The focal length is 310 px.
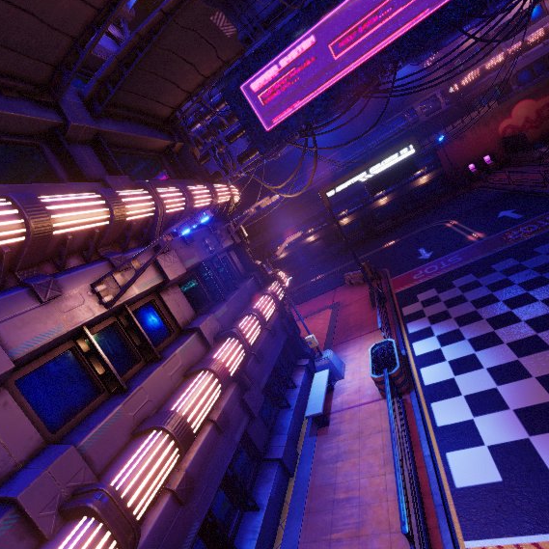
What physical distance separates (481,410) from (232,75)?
17756 mm

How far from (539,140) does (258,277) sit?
3690 centimetres

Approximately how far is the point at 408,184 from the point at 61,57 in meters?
36.7

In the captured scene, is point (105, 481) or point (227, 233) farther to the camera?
point (227, 233)

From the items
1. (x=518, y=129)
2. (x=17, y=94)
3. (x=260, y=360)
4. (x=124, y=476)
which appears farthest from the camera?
(x=518, y=129)

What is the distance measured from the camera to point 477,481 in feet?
22.6

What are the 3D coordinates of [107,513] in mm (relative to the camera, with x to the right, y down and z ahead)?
(-2260, 3234, 4187)

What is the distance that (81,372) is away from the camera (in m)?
6.26

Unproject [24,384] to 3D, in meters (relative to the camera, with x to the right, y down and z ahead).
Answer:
(-4.37, 1.92, 5.37)

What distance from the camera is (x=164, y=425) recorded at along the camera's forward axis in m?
5.61

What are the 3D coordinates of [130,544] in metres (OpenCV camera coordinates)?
(-2.05, 3.84, 4.41)

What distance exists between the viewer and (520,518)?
592 centimetres

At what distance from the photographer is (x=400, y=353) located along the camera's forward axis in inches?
467

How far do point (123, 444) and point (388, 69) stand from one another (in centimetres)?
1914

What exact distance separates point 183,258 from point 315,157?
37.5 ft

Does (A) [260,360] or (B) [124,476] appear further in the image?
(A) [260,360]

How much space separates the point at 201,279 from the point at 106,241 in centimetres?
404

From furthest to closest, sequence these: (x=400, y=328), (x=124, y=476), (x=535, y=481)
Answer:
(x=400, y=328) > (x=535, y=481) > (x=124, y=476)

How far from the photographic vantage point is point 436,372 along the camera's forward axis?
34.7 feet

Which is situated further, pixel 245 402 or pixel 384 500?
pixel 245 402

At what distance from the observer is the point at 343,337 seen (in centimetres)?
1622

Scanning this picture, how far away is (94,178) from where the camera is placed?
8.39 meters

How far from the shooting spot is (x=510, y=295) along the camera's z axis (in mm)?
12337
